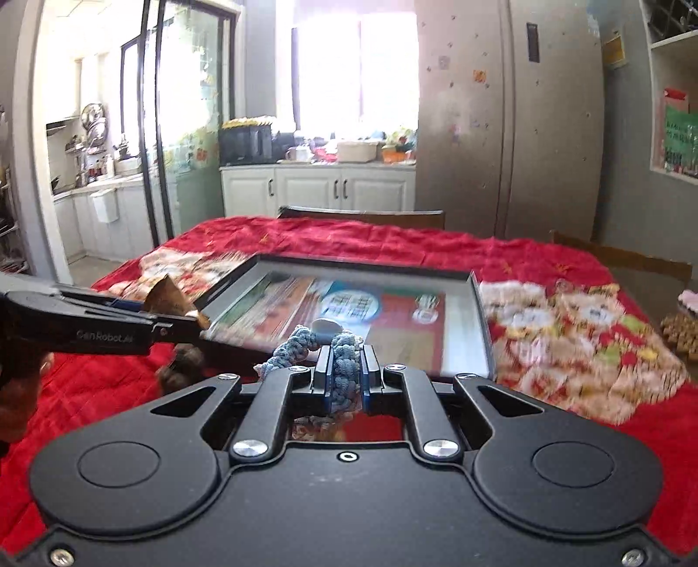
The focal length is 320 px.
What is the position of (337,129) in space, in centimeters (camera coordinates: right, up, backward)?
(-7.2, 106.9, -222.6)

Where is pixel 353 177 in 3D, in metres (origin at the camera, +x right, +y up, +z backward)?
(0.035, 0.576, -1.875)

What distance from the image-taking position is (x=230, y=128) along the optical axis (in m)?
1.998

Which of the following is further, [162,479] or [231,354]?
[231,354]

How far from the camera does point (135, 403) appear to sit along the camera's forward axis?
0.807ft

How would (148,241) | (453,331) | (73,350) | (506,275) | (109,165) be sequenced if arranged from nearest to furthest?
(73,350) < (453,331) < (506,275) < (148,241) < (109,165)

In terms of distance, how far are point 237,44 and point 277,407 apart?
2.803m

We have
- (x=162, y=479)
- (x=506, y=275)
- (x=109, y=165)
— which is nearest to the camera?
(x=162, y=479)

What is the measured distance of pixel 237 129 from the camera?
198.2cm

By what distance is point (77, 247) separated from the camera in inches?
107.06

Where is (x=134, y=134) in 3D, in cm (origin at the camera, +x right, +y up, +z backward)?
(-235.2, 154.2, -277.8)

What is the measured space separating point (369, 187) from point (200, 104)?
140.7cm

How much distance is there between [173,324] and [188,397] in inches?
5.41

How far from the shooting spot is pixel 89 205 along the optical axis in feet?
8.143

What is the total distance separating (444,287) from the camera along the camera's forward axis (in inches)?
16.91

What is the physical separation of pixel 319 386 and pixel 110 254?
11.415ft

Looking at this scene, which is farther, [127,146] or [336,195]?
[127,146]

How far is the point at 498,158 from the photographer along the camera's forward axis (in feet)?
4.173

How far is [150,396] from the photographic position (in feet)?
0.846

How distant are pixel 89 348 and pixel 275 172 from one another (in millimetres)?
2040

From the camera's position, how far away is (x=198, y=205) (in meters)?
2.135

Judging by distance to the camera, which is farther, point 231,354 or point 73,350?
point 231,354

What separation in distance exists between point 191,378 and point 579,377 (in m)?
0.381
